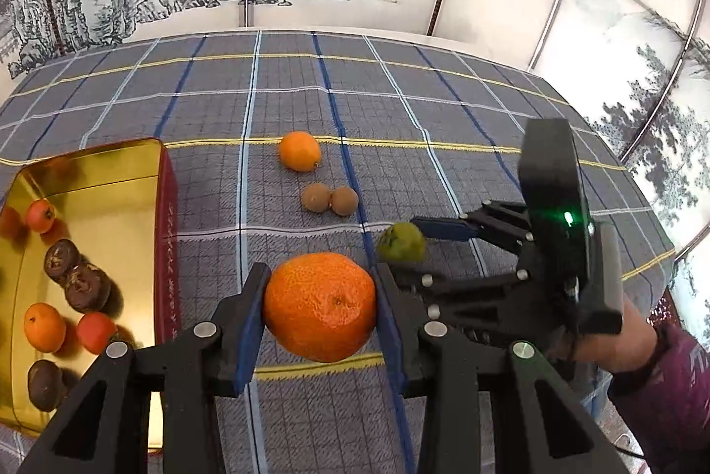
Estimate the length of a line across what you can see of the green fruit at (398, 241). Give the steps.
Actual span ≈ 3.5 cm
Endpoints: (378, 242), (425, 241)
Span in pixels = √((425 - 378)² + (242 - 241)²) = 47 px
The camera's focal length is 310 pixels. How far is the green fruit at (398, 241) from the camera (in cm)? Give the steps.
Distance from the camera = focal length · actual span / span in pixels = 310 · 3.5 / 47 = 23.1 cm
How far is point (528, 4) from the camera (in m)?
0.666
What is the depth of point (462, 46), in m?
0.632
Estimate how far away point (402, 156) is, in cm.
32.1
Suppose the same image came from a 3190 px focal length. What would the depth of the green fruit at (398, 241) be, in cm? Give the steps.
Distance from the camera = focal length · actual span / span in pixels = 3190 · 3.5 / 47 = 237.6 cm
